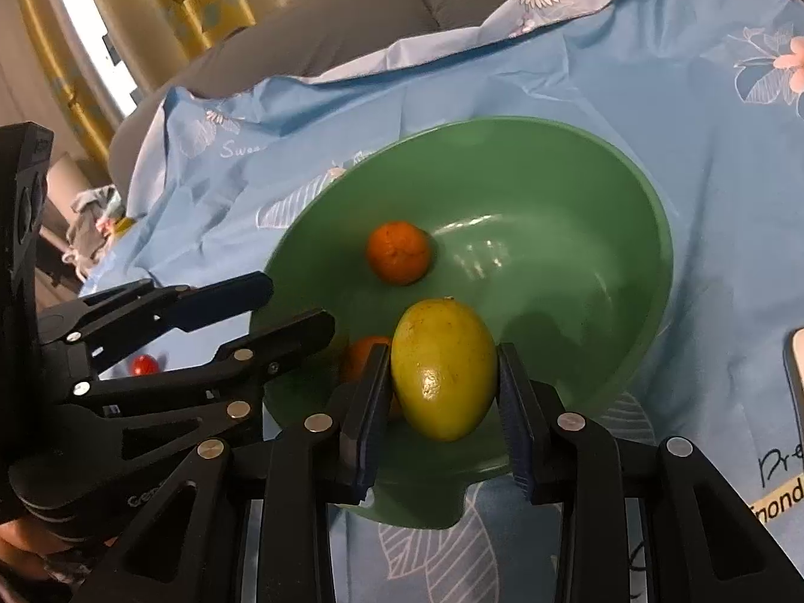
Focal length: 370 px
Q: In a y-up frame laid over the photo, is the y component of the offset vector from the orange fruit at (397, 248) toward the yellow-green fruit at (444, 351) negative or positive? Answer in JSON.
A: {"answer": "negative"}
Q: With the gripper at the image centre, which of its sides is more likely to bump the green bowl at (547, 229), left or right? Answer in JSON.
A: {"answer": "right"}
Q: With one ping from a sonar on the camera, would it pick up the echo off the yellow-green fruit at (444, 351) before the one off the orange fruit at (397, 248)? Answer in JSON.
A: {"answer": "yes"}
